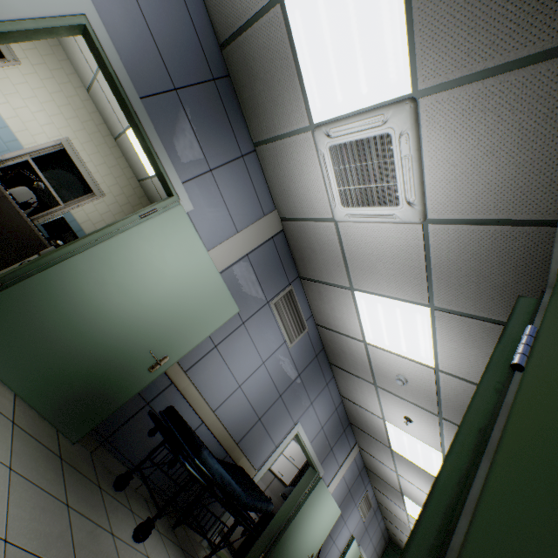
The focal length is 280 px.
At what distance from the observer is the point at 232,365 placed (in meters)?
3.88

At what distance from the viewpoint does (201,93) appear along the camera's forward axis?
2.99 metres

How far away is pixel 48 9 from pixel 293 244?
317cm

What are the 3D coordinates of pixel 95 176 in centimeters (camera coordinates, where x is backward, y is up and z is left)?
(-657, 241, 432)

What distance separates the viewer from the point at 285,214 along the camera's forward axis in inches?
150

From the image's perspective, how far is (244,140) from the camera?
11.2ft

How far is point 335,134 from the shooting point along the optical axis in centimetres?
259

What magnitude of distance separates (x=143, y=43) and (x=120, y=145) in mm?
4820

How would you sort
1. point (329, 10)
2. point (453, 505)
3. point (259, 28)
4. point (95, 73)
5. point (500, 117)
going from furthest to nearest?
1. point (95, 73)
2. point (259, 28)
3. point (329, 10)
4. point (500, 117)
5. point (453, 505)

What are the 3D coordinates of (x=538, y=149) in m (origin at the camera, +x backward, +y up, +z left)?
(-1.75, 0.81, -1.63)

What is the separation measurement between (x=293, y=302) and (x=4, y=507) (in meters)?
3.54

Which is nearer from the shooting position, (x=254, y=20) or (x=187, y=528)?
(x=254, y=20)

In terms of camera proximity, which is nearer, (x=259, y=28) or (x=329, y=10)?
(x=329, y=10)

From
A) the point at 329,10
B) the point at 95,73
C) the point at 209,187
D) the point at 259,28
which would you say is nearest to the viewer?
the point at 329,10

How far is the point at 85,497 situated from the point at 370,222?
344 centimetres

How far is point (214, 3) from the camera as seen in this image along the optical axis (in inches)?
109

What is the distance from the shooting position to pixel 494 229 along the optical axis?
2166 millimetres

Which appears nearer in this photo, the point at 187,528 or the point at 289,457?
the point at 187,528

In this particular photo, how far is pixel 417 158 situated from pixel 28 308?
3.36 metres

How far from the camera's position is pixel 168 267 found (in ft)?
9.57

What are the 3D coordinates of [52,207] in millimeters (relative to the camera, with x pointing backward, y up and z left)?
(-6250, 1611, 5068)

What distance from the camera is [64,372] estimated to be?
2.44 meters

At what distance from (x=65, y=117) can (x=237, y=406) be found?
6.99 metres
